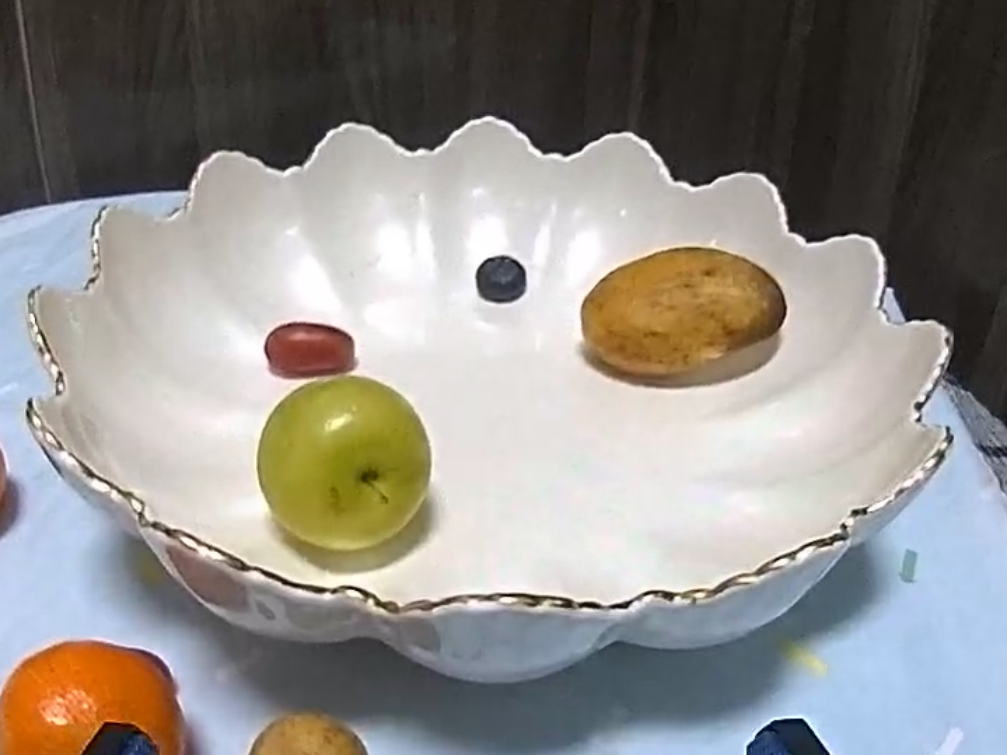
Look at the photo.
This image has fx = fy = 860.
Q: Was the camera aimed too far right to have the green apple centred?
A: yes
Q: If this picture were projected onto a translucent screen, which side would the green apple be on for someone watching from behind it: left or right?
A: right
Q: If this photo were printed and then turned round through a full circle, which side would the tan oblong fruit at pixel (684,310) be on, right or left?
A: right
